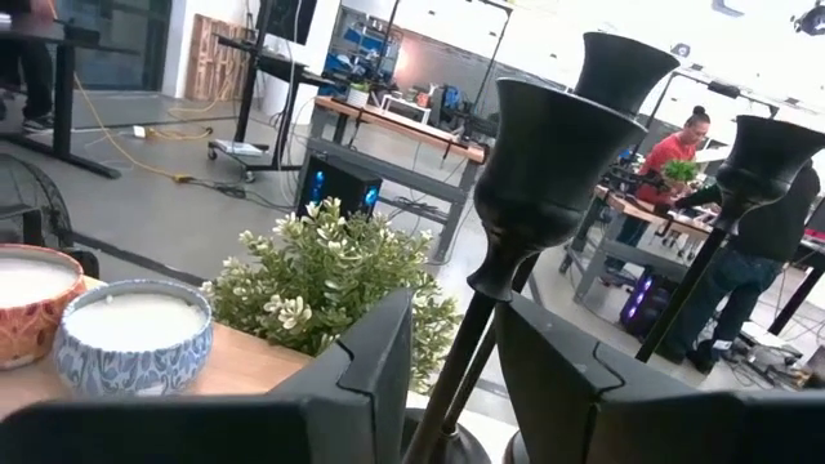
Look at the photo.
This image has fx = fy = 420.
Pulling the candle holder at (551,156) toward the side edge of the photo it's closest to: left or right?
Right.
Looking through the wrist camera, on which side of the gripper would you find the plant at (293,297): left or right?
Left.
Which way must the camera pan, left or right, for the candle holder at (551,156) to leave the frame without ever passing the middle?
Left.
